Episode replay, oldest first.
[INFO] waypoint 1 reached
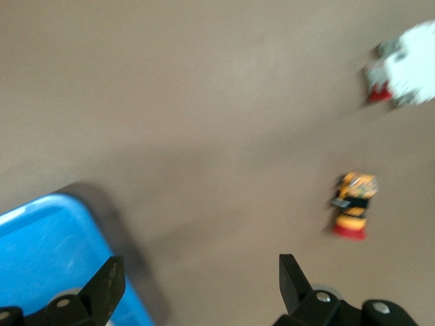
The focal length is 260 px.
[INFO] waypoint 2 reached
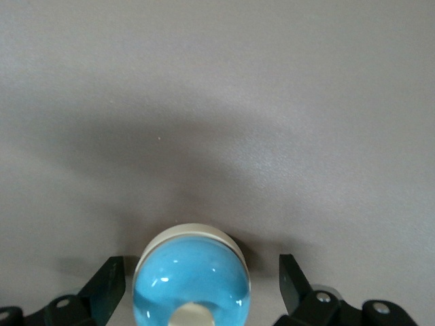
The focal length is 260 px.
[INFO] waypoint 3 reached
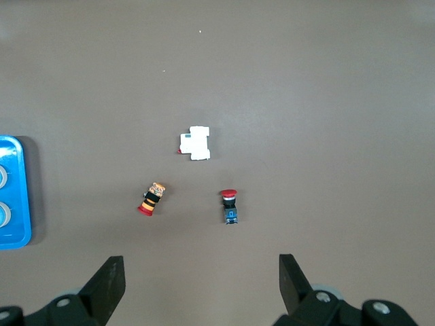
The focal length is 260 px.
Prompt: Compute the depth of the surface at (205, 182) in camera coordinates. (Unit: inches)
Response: 25.6 inches

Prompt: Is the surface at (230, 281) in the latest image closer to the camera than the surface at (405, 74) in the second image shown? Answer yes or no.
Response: No

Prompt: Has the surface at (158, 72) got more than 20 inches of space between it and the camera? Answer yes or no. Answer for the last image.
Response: Yes

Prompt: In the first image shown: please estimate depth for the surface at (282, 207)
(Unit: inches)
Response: 13.1 inches

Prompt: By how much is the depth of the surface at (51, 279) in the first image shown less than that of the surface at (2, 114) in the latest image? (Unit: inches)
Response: 11.6 inches

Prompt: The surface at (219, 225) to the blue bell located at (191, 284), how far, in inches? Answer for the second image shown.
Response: 1.6 inches

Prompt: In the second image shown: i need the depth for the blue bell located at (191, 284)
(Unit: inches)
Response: 4.5 inches

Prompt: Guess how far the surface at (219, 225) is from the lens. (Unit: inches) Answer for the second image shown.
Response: 5.9 inches

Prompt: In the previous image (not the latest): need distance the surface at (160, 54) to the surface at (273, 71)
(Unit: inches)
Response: 2.4 inches

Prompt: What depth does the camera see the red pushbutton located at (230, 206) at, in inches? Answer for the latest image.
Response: 24.7 inches

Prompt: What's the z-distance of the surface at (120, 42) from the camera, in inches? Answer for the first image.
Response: 11.2 inches

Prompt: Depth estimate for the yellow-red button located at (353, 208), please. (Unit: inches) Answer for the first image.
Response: 12.3 inches

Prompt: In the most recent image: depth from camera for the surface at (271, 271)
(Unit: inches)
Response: 26.7 inches

